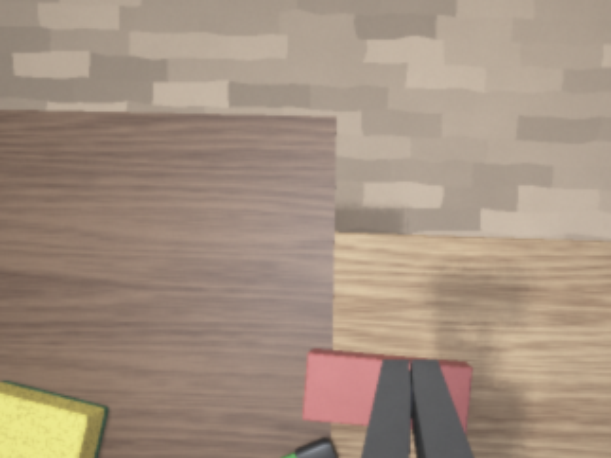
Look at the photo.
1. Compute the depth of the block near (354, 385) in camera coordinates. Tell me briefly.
Looks like 35.9 centimetres.
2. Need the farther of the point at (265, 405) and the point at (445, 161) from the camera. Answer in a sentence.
The point at (445, 161) is farther.
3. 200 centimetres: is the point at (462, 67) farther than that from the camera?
nope
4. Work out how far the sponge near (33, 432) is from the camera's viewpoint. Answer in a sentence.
That's 40.2 centimetres.
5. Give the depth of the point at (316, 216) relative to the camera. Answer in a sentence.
It's 41.9 centimetres away.
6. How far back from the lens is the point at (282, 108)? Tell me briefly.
Roughly 115.8 centimetres from the viewpoint.
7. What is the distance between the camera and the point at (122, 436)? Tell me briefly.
Looks like 42.3 centimetres.
